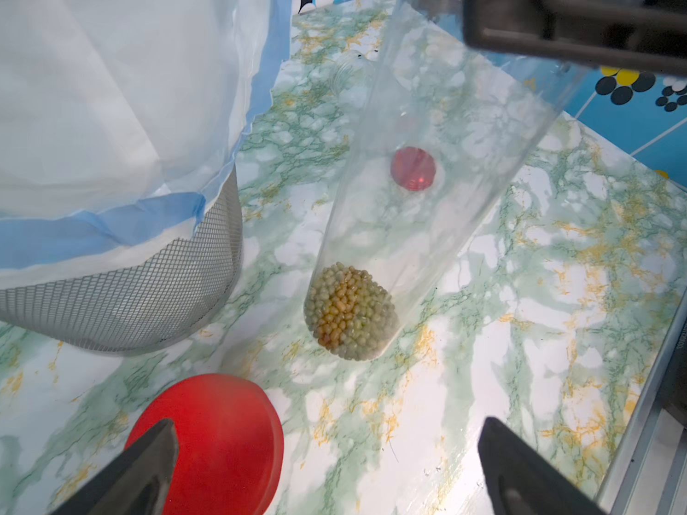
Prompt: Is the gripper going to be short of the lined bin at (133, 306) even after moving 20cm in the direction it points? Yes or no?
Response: no

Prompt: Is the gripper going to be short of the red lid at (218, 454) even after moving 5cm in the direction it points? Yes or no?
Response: no

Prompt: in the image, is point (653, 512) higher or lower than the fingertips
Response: lower

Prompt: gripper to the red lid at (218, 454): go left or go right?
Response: left

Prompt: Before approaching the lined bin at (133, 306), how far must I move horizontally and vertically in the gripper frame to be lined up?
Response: 4.9in left and 1.2in down

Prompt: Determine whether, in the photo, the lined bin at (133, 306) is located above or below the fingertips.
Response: above

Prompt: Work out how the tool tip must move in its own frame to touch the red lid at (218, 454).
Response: 1.8in left, 1.9in down and 0.9in forward

